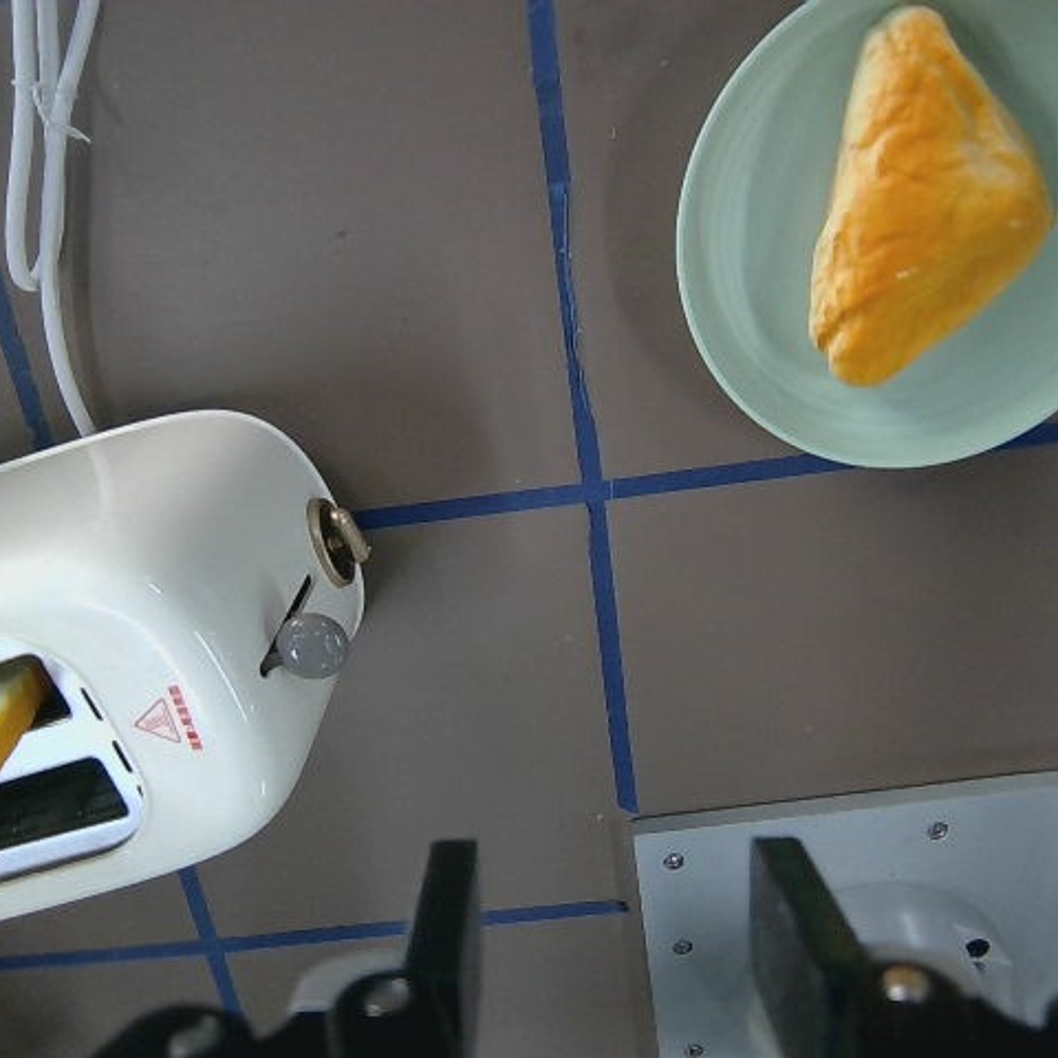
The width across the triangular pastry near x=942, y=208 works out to 8.1 cm.
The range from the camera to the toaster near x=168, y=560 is 33.3 cm.
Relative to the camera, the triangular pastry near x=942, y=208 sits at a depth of 37.4 cm.
